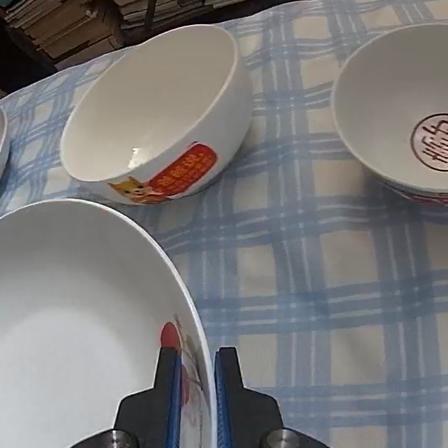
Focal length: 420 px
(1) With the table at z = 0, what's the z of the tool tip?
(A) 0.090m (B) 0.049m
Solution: A
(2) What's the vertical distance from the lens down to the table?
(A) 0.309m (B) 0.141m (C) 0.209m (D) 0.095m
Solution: C
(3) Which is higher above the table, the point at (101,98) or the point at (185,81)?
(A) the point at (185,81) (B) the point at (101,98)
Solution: B
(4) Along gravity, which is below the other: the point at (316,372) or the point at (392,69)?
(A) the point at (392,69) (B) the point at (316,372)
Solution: B
